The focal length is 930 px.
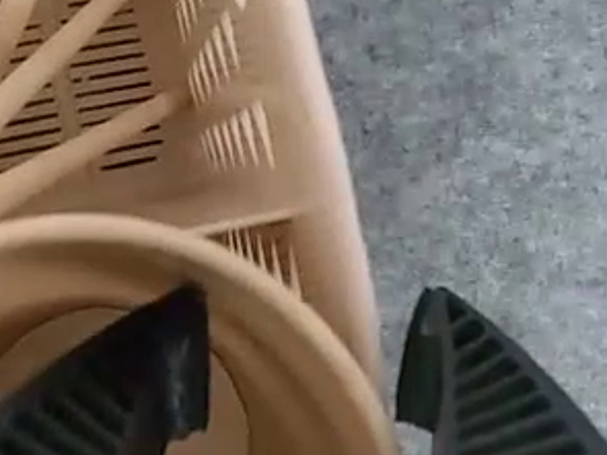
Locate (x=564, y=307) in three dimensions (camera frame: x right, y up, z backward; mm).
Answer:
(74, -23, -274)

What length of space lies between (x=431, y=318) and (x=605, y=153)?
165mm

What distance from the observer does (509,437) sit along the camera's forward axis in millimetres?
103

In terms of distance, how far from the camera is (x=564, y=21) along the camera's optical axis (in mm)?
261

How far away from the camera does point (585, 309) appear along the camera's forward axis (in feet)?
0.90

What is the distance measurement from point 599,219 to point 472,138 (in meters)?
0.04

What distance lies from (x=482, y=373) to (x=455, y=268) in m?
0.16

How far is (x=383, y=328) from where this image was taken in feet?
0.88

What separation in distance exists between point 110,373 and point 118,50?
149 millimetres

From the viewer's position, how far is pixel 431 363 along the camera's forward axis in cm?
11.8

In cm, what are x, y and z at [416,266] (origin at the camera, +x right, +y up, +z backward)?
(3.2, -1.1, -26.6)

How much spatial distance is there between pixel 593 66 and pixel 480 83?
0.107ft

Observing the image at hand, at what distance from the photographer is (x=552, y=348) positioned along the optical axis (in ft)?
0.90

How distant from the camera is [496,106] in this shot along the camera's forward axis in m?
0.26

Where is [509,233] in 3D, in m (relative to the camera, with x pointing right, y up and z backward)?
(0.058, -0.002, -0.269)

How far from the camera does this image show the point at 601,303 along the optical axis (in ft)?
0.91

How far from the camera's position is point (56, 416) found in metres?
0.10

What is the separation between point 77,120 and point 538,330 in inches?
5.60

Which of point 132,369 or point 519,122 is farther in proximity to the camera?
point 519,122
